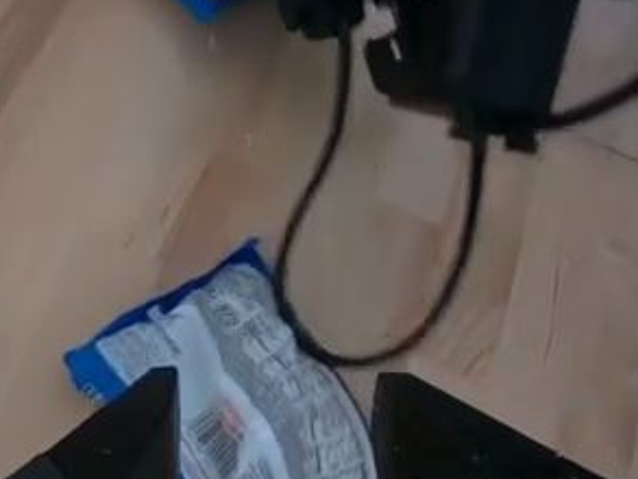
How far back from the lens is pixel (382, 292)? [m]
About 0.396 m
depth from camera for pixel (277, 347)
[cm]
About 32.2 cm
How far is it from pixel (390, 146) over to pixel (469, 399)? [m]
About 0.153 m
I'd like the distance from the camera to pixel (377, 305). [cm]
About 39.2 cm
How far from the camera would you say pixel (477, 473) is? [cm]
About 7.3 cm
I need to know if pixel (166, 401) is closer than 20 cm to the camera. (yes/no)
Yes
